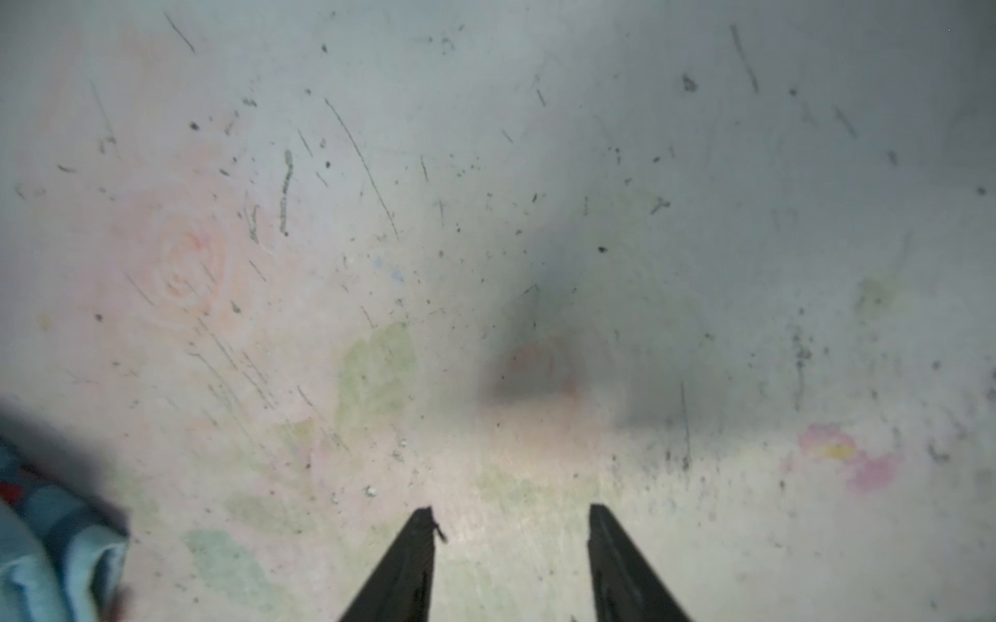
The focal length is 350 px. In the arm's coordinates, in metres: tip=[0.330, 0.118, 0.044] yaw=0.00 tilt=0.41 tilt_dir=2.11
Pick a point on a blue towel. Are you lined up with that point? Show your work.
Blue towel: at (91, 538)
Spot straight below the gripper: (524, 463)
Gap right in the image ≈ -0.200 m
Gap up in the image ≈ -0.051 m
Image right, in the arm's axes = (cos(yaw), sin(yaw)) = (cos(0.00), sin(0.00)) = (1.000, 0.000)
Image up, in the arm's axes = (-sin(yaw), cos(yaw)) = (0.000, 1.000)
Move = gap right · image right + gap up · image up = -0.200 · (1.000, 0.000) + (-0.051) · (0.000, 1.000) = (-0.200, -0.051) m
New position = tip + move = (0.330, 0.118) + (-0.200, -0.051) = (0.130, 0.067) m
Length of the move = √((-0.200)² + (-0.051)²) = 0.206 m
Lined up (within 0.02 m)? 0.206 ≥ 0.02, so no
